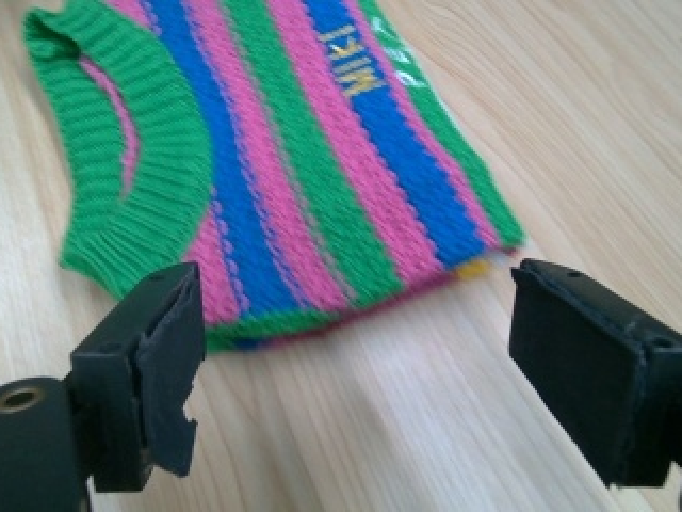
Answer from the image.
Which of the two, the spot at pixel x=135, y=71 or the spot at pixel x=614, y=310, is further from the camera?
=> spot at pixel x=135, y=71
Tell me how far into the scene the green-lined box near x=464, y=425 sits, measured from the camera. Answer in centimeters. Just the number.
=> can't see any green-lined box
Please tell me whether the spot at pixel x=158, y=327 or the spot at pixel x=546, y=33 is farther from the camera.
=> spot at pixel x=546, y=33
Any garment in view? (Y/N)
=> Y
